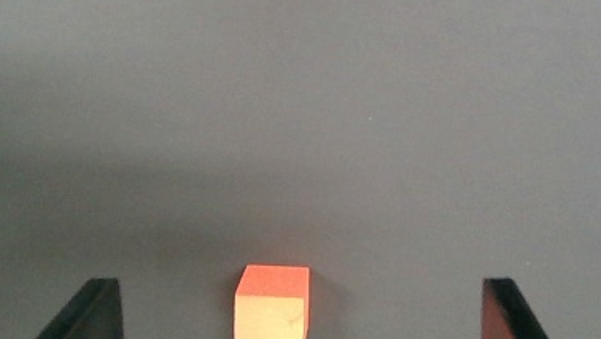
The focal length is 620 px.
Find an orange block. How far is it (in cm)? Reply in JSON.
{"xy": [271, 296], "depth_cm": 53.2}
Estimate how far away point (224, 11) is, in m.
0.557
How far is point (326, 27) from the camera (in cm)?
55.5
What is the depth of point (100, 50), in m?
0.566
